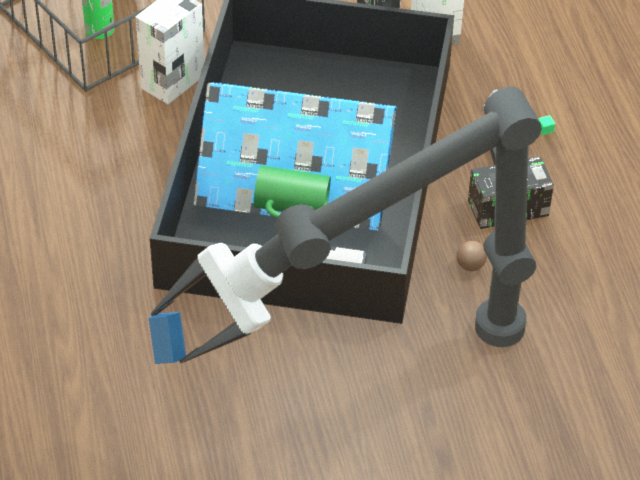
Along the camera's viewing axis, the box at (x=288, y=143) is 3.04 m out.
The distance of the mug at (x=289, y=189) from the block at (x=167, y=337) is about 0.41 m.
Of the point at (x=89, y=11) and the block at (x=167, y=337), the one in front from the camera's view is the block at (x=167, y=337).
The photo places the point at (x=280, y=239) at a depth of 2.57 m.
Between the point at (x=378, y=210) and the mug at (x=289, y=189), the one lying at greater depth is the mug at (x=289, y=189).
